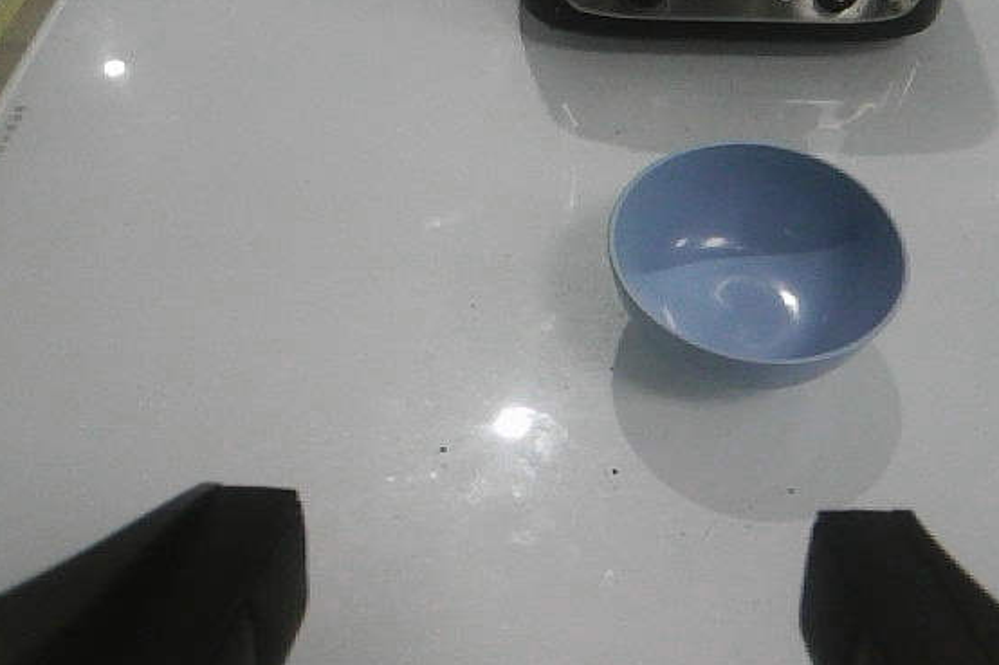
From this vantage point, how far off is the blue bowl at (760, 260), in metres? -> Approx. 0.460 metres
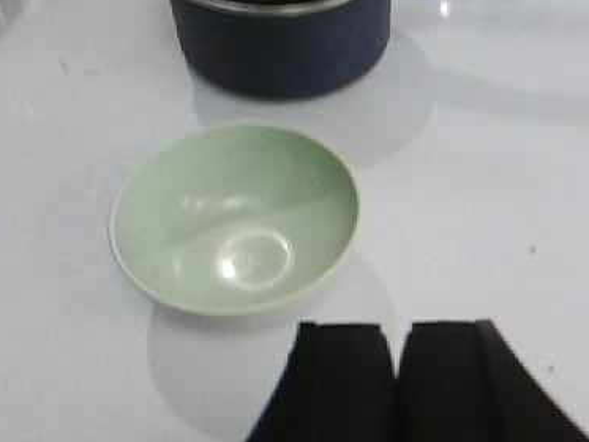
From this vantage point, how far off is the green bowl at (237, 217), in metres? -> Approx. 0.501 metres
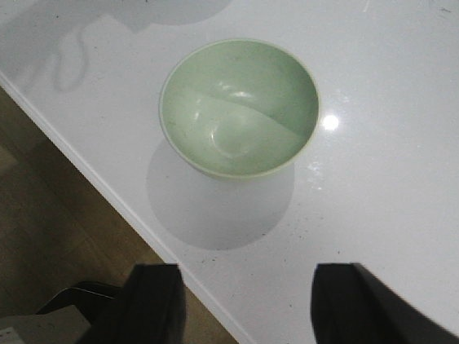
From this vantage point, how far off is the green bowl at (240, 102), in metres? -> Approx. 0.380 metres
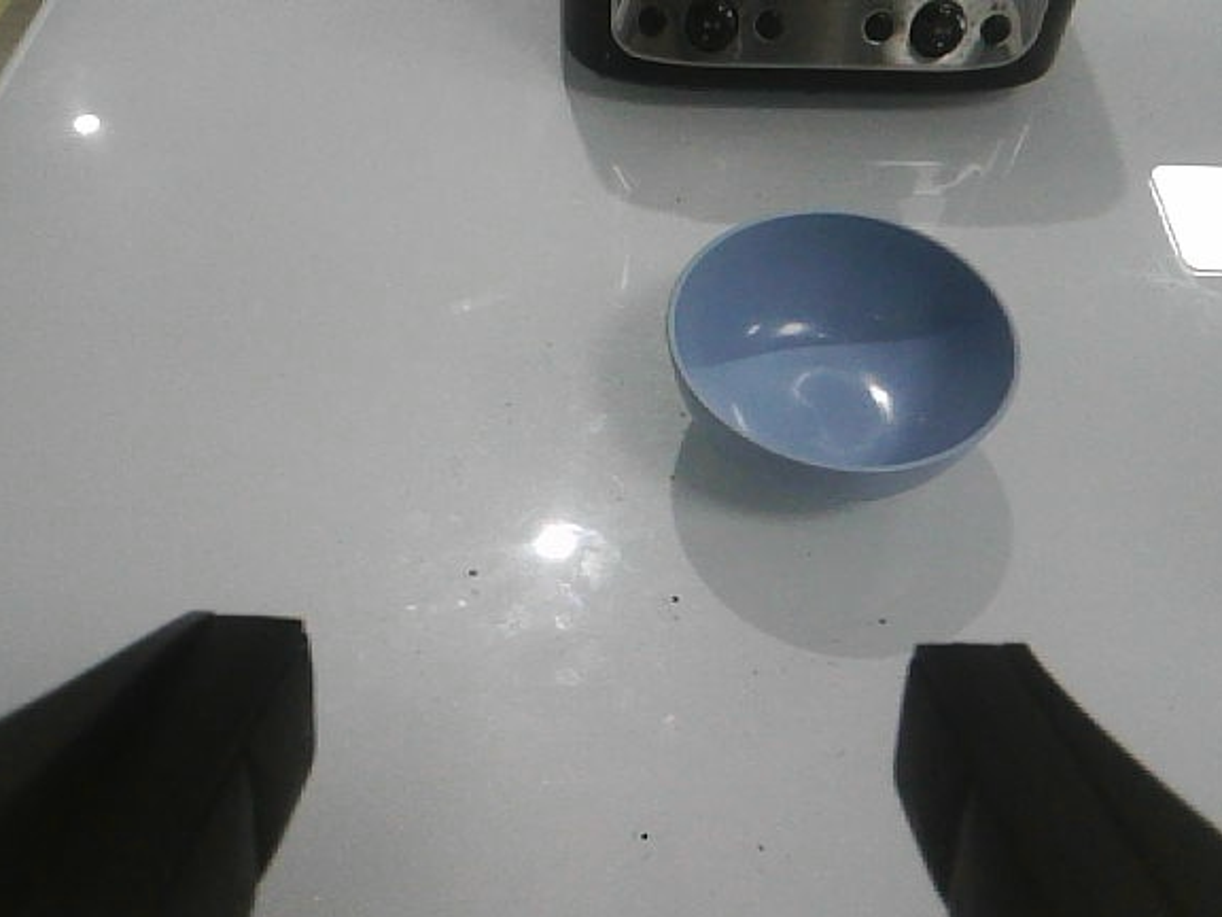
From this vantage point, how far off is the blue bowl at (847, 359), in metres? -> Approx. 0.459 metres
